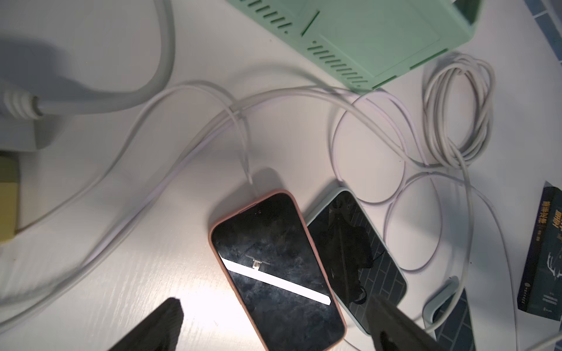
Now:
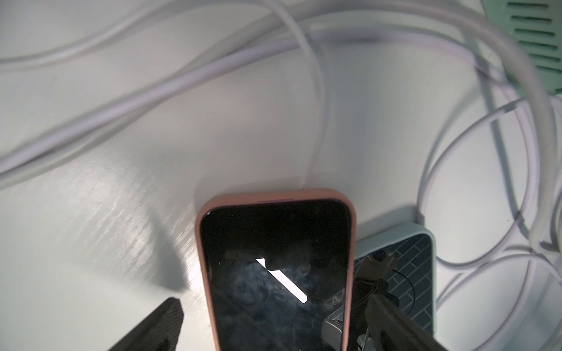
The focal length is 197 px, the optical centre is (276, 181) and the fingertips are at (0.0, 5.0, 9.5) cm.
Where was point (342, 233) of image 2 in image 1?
[292, 209]
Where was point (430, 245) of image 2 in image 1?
[352, 195]
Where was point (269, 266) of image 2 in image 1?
[259, 247]
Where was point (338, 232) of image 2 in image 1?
[289, 209]
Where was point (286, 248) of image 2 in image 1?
[264, 231]
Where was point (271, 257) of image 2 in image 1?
[258, 240]
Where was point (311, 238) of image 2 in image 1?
[275, 220]
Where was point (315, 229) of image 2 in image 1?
[275, 213]
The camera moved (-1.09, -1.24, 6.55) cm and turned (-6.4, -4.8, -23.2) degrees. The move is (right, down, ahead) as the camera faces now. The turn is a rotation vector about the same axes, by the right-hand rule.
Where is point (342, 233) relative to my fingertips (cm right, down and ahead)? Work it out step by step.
Same point in image 1: (292, 209)
Lens distortion: small
With the camera's turn undone = (292, 209) rotated by (6.4, 4.8, 23.2) degrees = (300, 195)
Shift in x = 300 - 342 = -42 px
Pixels from centre = 300 - 276 = 24 px
Depth = (focal length * move right - pixels from centre * move ahead) / shift = (197 * (-1.09) - 24 * 6.55) / (-42) = (-214.73 - 157.2) / (-42) = -371.93 / (-42) = 8.9 cm
Right of the camera = (x - centre x) * depth / focal length = (342 - 276) * 8.9 / 197 = 3.0 cm
Down from the camera = (y - centre y) * depth / focal length = (233 - 181) * 8.9 / 197 = 2.3 cm
Offset = (right, down, depth) - fingertips = (3.0, 2.3, 8.9) - (0.0, 5.0, 9.5) = (3.0, -2.7, -0.6) cm
Is that point where the fingertips would close? no
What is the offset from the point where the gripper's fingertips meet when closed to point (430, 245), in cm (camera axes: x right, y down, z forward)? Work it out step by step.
Same point in image 1: (352, 195)
Lens distortion: small
With the camera's turn undone = (352, 195) rotated by (6.4, 4.8, 23.2) degrees = (363, 207)
Shift in x = 363 - 430 = -67 px
Pixels from centre = 363 - 276 = 87 px
Depth = (focal length * move right - pixels from centre * move ahead) / shift = (197 * (-1.09) - 87 * 6.55) / (-67) = (-214.73 - 569.85) / (-67) = -784.58 / (-67) = 11.7 cm
Right of the camera ~ 9.2 cm
Down from the camera ~ 3.5 cm
Offset = (right, down, depth) - fingertips = (9.2, 3.5, 11.7) - (0.0, 5.0, 9.5) = (9.2, -1.5, 2.2) cm
Is that point where the fingertips would close? no
